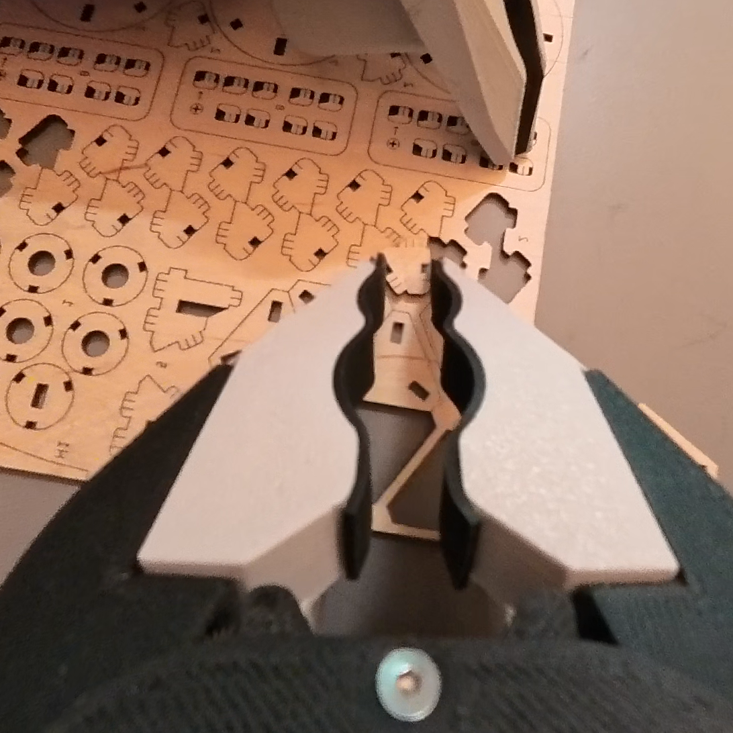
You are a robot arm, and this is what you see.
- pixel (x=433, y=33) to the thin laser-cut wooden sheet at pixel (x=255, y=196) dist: 0.070 meters
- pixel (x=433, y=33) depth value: 0.117 meters
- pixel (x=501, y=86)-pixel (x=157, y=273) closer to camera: pixel (x=501, y=86)
